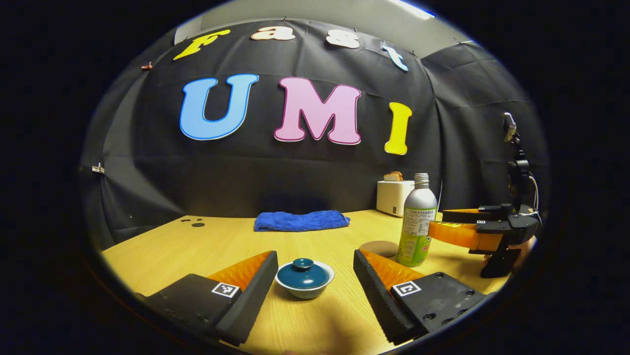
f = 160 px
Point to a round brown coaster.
(378, 248)
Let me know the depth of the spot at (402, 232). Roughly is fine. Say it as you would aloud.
twenty-three centimetres
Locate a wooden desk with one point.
(315, 236)
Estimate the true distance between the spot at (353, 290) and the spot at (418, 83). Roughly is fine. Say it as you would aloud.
one hundred eight centimetres
